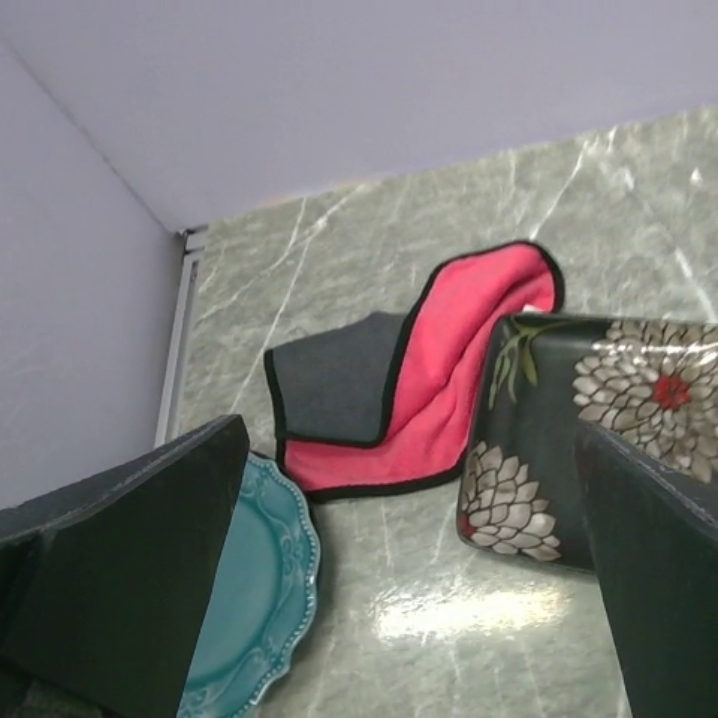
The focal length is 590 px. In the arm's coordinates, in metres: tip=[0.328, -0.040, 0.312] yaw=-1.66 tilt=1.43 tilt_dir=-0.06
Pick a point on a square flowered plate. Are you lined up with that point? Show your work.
Square flowered plate: pixel (667, 385)
Spot straight below the gripper: (509, 612)
Offset right in the picture ~ 0.128 m
Offset up in the picture ~ 0.153 m
Picture right, in the arm's axes = (cos(yaw), sin(yaw)) = (cos(-1.66), sin(-1.66)) = (-0.089, -0.996)
Picture up, in the arm's axes = (-sin(yaw), cos(yaw)) = (0.996, -0.089)
Move = offset right * picture right + offset up * picture up = 0.128 * (-0.089, -0.996) + 0.153 * (0.996, -0.089) = (0.141, -0.141) m
New position = tip + move = (0.328, -0.040) + (0.141, -0.141) = (0.469, -0.181) m
Distance to move = sqrt(0.141**2 + (-0.141)**2) = 0.199 m
Lined up (within 0.02 m)? 0.199 >= 0.02, so no
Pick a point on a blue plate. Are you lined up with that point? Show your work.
Blue plate: pixel (262, 605)
Spot straight below the gripper: (509, 612)
Offset right in the picture ~ -0.174 m
Offset up in the picture ~ 0.005 m
Picture right, in the arm's axes = (cos(yaw), sin(yaw)) = (cos(-1.66), sin(-1.66)) = (-0.089, -0.996)
Picture up, in the arm's axes = (-sin(yaw), cos(yaw)) = (0.996, -0.089)
Move = offset right * picture right + offset up * picture up = -0.174 * (-0.089, -0.996) + 0.005 * (0.996, -0.089) = (0.020, 0.173) m
New position = tip + move = (0.328, -0.040) + (0.020, 0.173) = (0.348, 0.133) m
Distance to move = sqrt(0.020**2 + 0.173**2) = 0.174 m
Lined up (within 0.02 m)? 0.174 >= 0.02, so no
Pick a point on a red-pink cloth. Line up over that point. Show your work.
Red-pink cloth: pixel (479, 287)
Spot straight below the gripper: (509, 612)
Offset right in the picture ~ -0.009 m
Offset up in the picture ~ 0.249 m
Picture right, in the arm's axes = (cos(yaw), sin(yaw)) = (cos(-1.66), sin(-1.66)) = (-0.089, -0.996)
Picture up, in the arm's axes = (-sin(yaw), cos(yaw)) = (0.996, -0.089)
Move = offset right * picture right + offset up * picture up = -0.009 * (-0.089, -0.996) + 0.249 * (0.996, -0.089) = (0.249, -0.013) m
New position = tip + move = (0.328, -0.040) + (0.249, -0.013) = (0.577, -0.053) m
Distance to move = sqrt(0.249**2 + (-0.013)**2) = 0.249 m
Lined up to begin with (within 0.02 m)? 0.249 >= 0.02, so no
